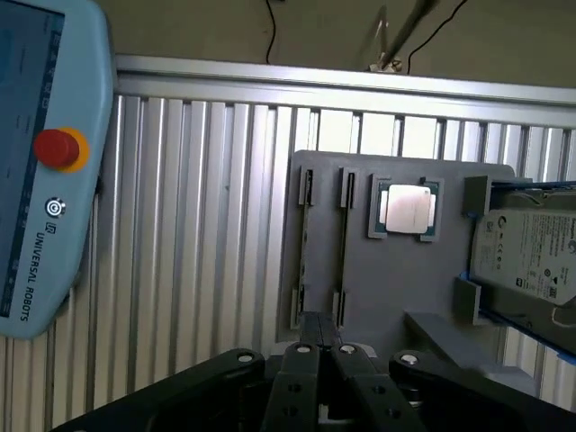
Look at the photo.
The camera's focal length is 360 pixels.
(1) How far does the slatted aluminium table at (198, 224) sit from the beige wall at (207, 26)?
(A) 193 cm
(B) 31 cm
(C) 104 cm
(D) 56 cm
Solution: (C)
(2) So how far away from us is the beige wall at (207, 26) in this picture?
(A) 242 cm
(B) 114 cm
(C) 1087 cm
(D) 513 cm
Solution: (B)
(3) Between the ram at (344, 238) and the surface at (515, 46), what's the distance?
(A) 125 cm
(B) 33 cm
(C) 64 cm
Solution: (A)
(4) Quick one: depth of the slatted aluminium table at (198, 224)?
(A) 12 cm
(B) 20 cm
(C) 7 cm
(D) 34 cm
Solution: (D)
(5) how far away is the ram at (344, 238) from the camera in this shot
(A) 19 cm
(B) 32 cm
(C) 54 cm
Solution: (B)
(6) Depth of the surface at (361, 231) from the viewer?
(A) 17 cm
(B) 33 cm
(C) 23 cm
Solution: (B)
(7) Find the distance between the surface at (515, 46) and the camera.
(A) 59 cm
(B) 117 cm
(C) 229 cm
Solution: (B)
